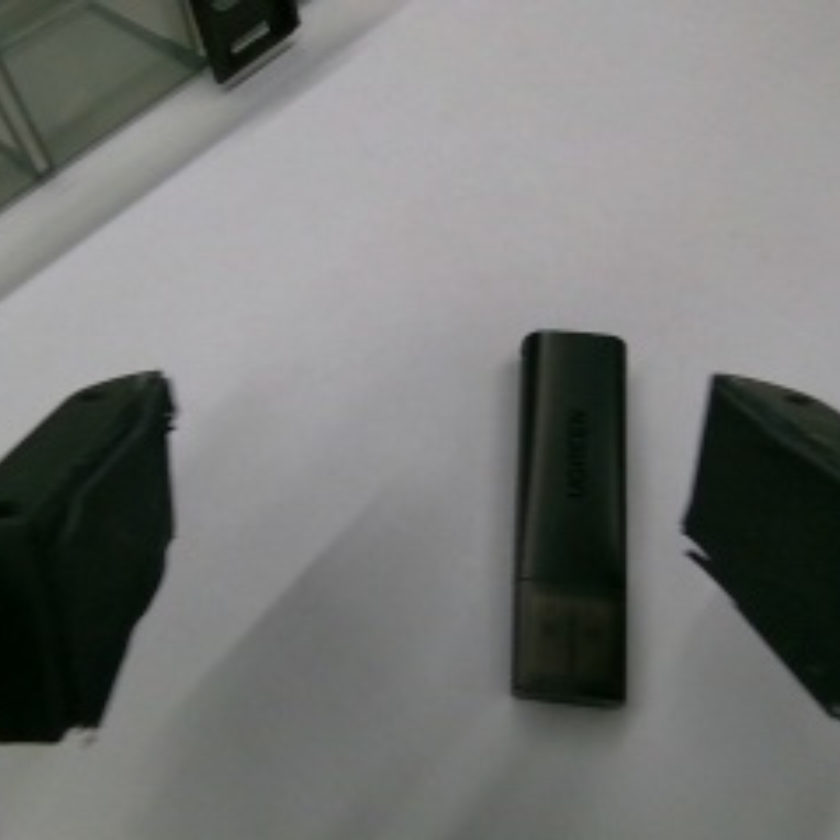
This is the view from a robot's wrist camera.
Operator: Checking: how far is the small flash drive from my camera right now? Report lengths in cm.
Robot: Roughly 10.9 cm
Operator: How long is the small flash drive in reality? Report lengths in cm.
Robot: Roughly 6.1 cm
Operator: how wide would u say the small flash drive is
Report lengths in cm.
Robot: Roughly 1.6 cm
